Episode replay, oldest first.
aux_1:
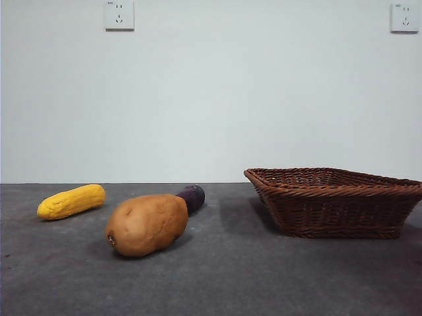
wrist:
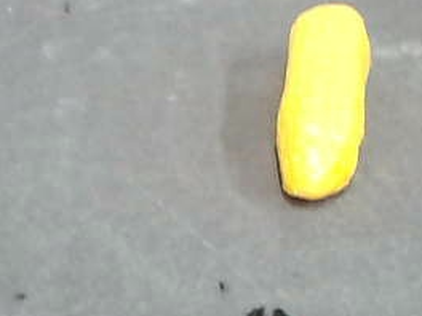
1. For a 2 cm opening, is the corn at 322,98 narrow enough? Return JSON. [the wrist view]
{"value": false}
